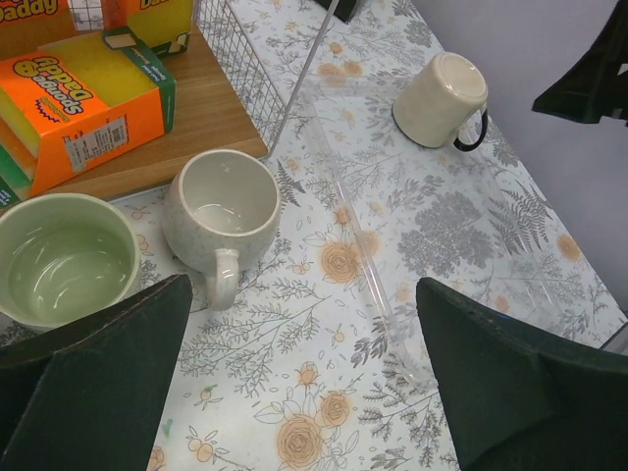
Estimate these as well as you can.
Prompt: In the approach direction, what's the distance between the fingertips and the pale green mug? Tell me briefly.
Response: 10.3 cm more.

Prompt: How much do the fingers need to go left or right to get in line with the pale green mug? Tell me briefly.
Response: Looks like 18.4 cm left.

